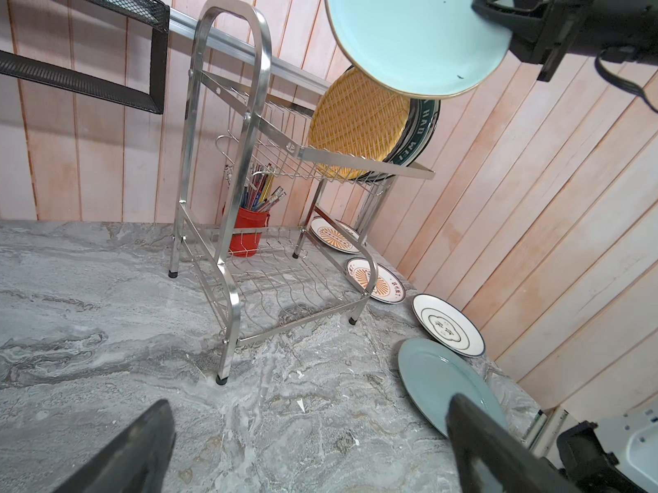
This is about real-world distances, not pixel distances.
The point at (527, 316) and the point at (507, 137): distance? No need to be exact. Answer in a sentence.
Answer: distance from the point at (527, 316) to the point at (507, 137) is roughly 44cm
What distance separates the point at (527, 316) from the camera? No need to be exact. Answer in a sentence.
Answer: In this image, the depth of the point at (527, 316) is roughly 74cm.
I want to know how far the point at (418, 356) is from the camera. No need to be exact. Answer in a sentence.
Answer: The point at (418, 356) sits 59cm from the camera.
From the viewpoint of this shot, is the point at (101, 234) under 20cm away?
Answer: No.
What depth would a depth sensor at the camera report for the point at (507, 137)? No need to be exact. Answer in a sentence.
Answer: From the viewpoint of this photo, the point at (507, 137) is 77cm away.
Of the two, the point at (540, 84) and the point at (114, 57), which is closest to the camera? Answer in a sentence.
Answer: Of the point at (540, 84) and the point at (114, 57), the camera is closer to the point at (114, 57).
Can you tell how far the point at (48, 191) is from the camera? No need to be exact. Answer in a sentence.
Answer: The camera's distance to the point at (48, 191) comes out to 49cm.
